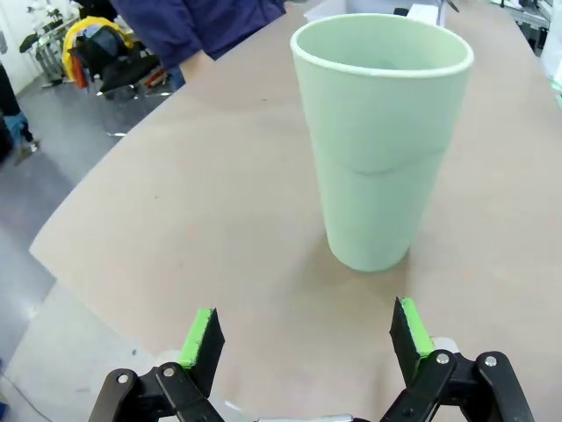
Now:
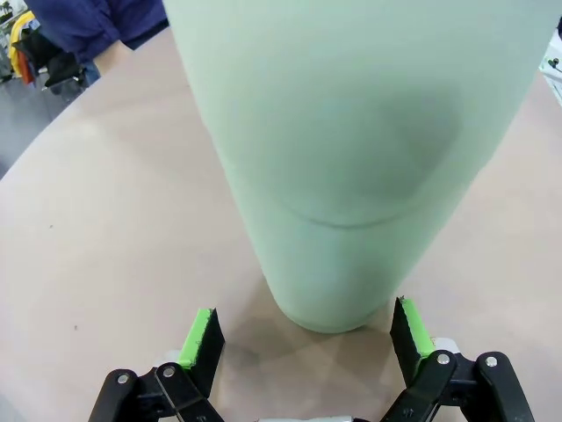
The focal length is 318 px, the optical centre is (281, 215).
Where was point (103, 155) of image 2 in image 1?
[195, 147]
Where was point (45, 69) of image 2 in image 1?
[97, 76]
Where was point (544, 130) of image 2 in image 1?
[547, 136]
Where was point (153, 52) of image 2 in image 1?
[225, 68]
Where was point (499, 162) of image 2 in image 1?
[503, 160]
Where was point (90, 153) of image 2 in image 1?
[184, 145]
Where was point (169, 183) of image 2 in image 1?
[253, 168]
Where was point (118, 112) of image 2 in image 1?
[203, 115]
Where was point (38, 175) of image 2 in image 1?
[135, 160]
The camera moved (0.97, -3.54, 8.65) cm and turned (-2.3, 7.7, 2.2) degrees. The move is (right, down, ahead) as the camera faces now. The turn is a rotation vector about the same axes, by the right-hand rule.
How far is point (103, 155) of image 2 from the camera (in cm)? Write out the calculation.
Same point in image 1: (195, 147)
Lens distortion: too large to triangulate
Depth ~ 25.5 cm
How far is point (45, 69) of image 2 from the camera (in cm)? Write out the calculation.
Same point in image 1: (97, 76)
Lens distortion: too large to triangulate
Depth ~ 167.3 cm
